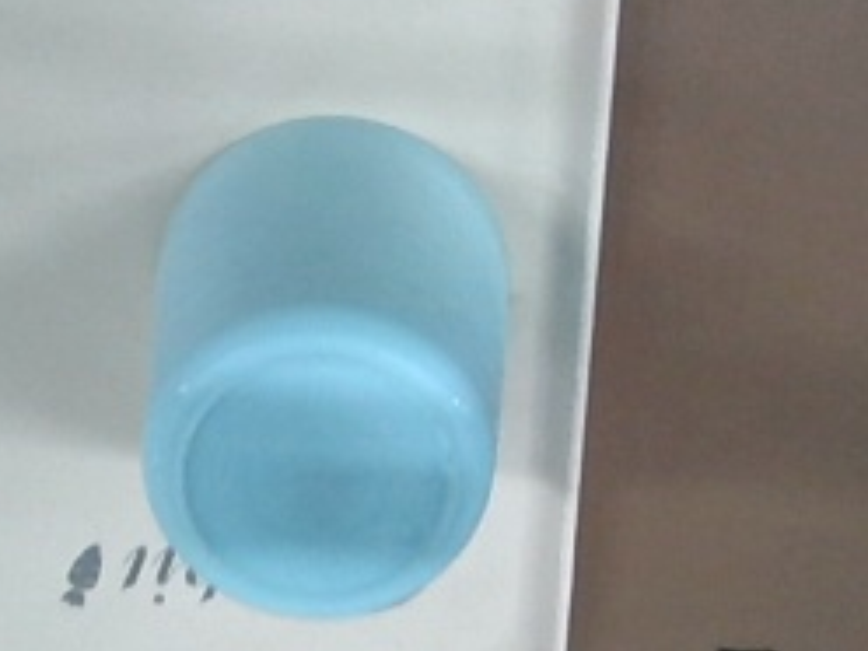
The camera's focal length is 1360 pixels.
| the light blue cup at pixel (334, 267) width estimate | 5.7cm |
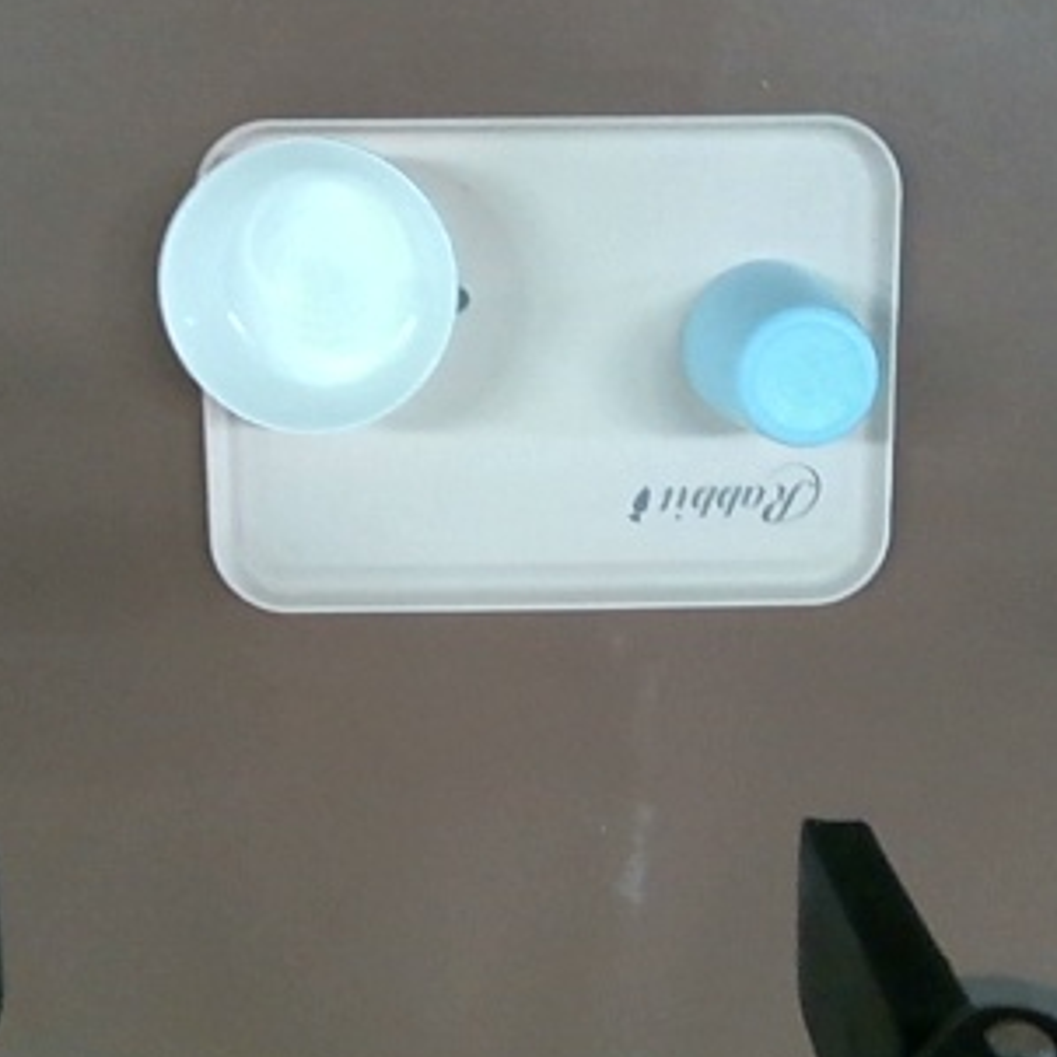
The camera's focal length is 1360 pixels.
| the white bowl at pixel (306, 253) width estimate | 12.1cm |
